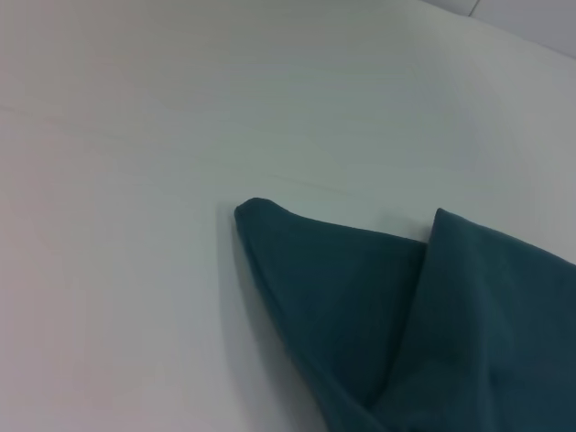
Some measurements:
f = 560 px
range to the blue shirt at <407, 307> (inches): 11.9
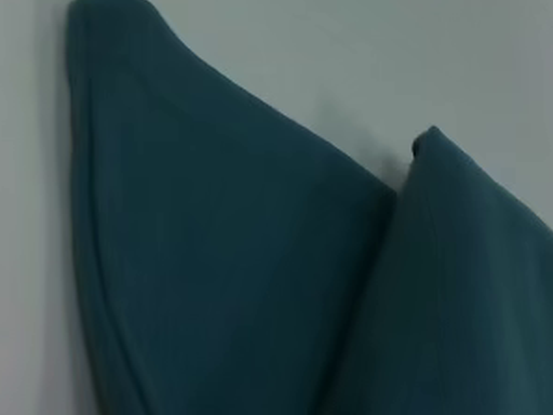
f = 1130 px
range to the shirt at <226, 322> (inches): 10.3
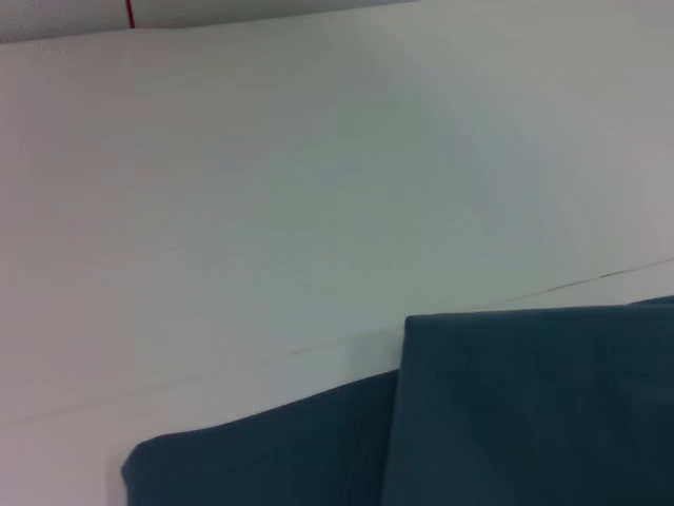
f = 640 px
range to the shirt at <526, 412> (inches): 10.8
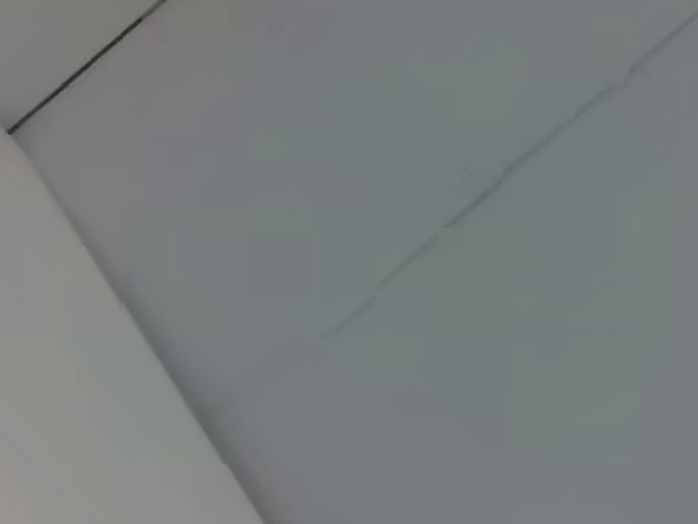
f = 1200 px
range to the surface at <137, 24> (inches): 44.7
